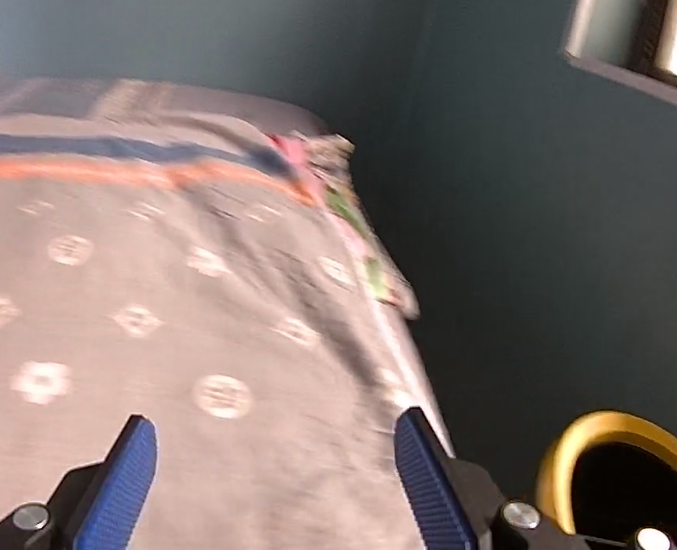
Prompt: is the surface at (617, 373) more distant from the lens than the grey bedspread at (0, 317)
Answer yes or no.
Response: yes

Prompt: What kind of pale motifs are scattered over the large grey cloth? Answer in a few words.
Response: Pale circles, diamonds and flower shapes

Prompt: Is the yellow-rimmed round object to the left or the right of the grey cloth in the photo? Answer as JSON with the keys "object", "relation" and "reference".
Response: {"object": "yellow-rimmed round object", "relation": "right of", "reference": "grey cloth"}

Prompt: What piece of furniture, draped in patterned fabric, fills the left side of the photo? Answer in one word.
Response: Bed

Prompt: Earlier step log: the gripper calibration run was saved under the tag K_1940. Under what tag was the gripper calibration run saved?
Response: The gripper calibration run was saved under the tag K_1940.

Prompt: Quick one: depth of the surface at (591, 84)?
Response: The camera is 30.0 inches from the surface at (591, 84).

